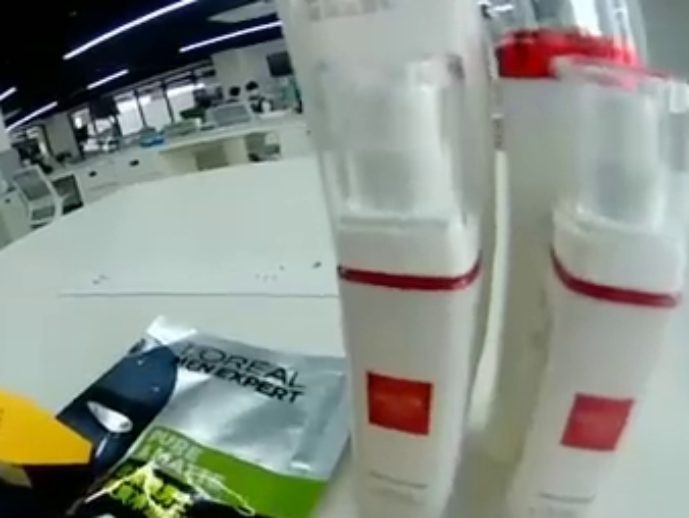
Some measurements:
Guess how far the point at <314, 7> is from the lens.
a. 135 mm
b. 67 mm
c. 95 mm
c
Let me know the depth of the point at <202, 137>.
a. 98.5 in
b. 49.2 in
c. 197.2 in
a
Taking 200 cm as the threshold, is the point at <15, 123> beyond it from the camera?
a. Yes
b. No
a
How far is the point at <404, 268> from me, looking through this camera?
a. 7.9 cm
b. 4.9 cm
a
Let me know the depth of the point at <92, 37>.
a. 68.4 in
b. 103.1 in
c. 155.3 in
c
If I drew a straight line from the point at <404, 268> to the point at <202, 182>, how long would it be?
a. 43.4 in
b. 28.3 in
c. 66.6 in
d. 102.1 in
b
